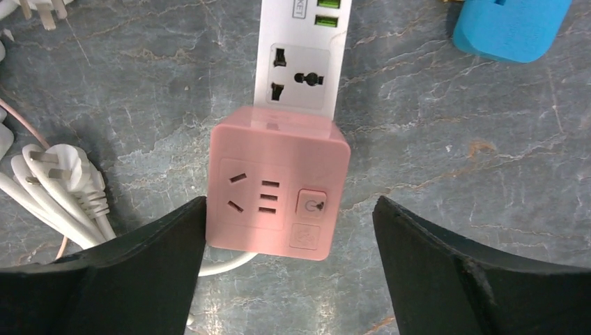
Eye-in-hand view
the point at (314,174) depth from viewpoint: 0.129 m
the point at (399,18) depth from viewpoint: 0.191 m
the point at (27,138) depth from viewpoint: 0.223 m
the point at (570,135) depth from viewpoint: 0.210 m
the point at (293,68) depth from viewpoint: 0.173 m
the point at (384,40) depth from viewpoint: 0.195 m
